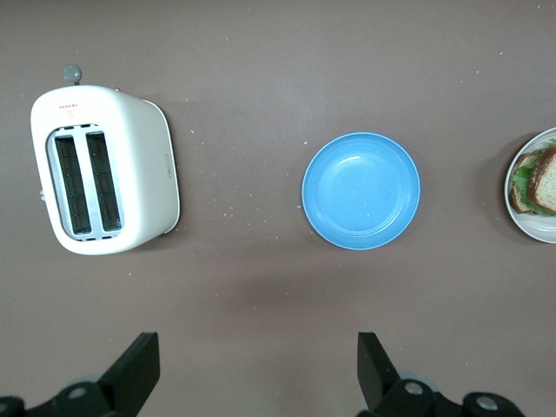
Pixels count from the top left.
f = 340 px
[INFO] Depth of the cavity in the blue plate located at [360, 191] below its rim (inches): 0.6
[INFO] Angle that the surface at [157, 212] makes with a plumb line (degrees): 0
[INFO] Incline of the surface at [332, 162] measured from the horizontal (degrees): 9
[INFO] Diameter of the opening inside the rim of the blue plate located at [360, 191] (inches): 7.4
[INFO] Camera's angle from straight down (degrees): 9
